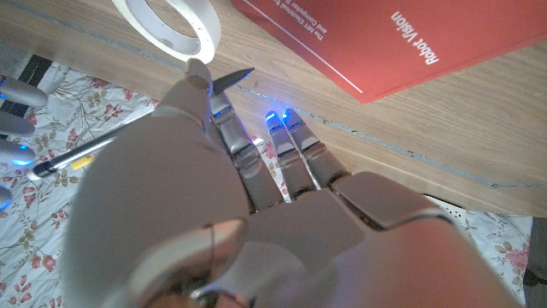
**Question:** If I drew a straight line from the red notebook seen at x=389, y=38 to the surface at x=184, y=51, how long would it be? Report lengths in inches. Just the number.
**Answer:** 9.4

**Question:** Let me know the depth of the red notebook seen at x=389, y=38. Report lengths in inches. Just the number.
**Answer:** 5.2

**Question:** So how far away from us is the surface at x=490, y=173 in this picture? Report lengths in inches. Just the number.
**Answer:** 13.0

